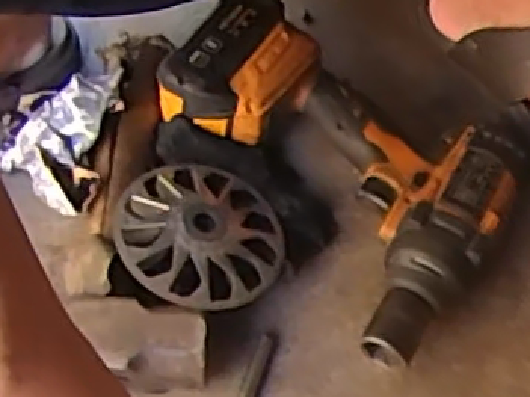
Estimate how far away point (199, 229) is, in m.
0.538
